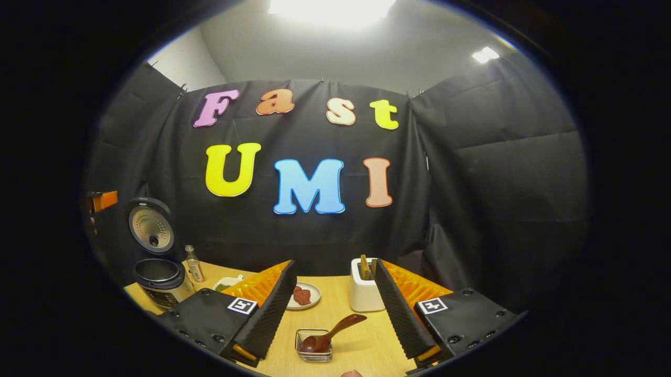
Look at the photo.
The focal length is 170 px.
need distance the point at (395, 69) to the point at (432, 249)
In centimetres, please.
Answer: about 190.3cm
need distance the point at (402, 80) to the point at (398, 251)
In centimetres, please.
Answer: about 177.1cm
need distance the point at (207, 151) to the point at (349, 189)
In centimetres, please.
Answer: about 87.3cm
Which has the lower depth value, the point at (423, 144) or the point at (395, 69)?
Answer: the point at (423, 144)
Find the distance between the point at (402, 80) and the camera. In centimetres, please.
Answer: about 127.2cm
